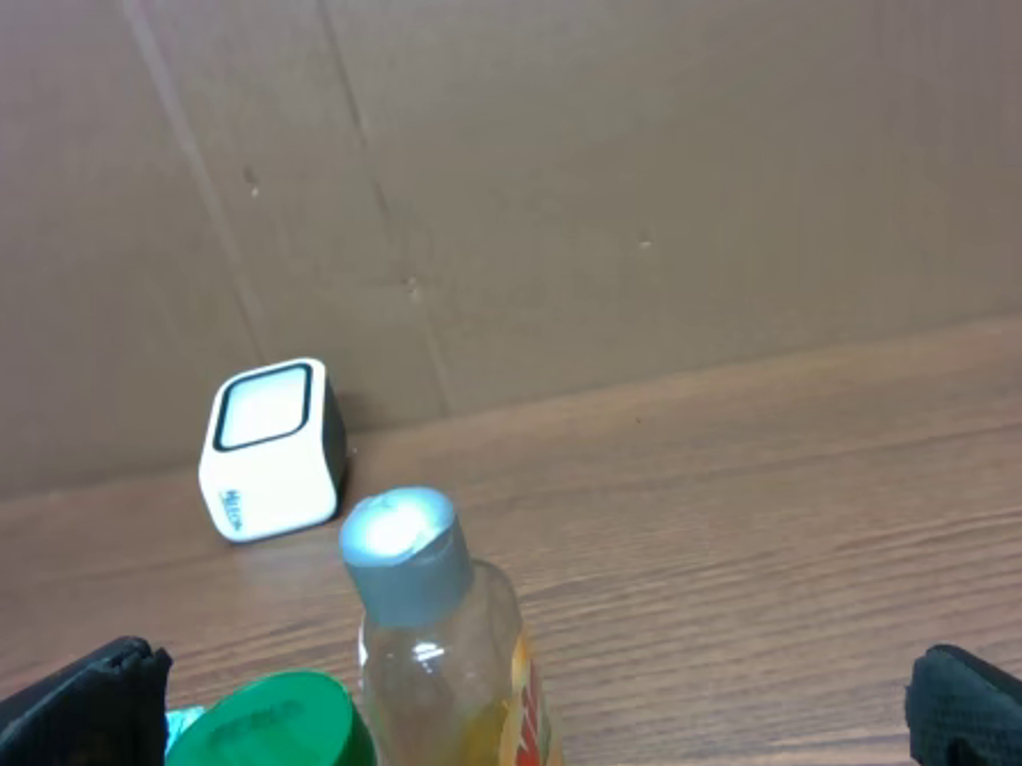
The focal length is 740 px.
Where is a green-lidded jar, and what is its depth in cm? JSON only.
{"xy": [270, 762], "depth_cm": 23.3}
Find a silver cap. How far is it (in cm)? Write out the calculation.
Position in the image: (403, 545)
Edges: (384, 492), (428, 623)
Size in the image = √((428 − 384)² + (623 − 492)²) = 138 px
Real size ≈ 3.5 cm
Distance from the camera = focal length × real size / size in the image = 740 × 3.5 / 138 = 18.8 cm
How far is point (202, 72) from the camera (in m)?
0.552
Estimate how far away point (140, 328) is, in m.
0.649
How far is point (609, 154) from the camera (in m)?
0.558
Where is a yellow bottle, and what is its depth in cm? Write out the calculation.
Position in the image: (449, 671)
Edges: (361, 694), (527, 642)
Size in the image = √((527 − 361)² + (694 − 642)²) = 174 px
Real size ≈ 4.7 cm
Distance from the camera = focal length × real size / size in the image = 740 × 4.7 / 174 = 20.0 cm
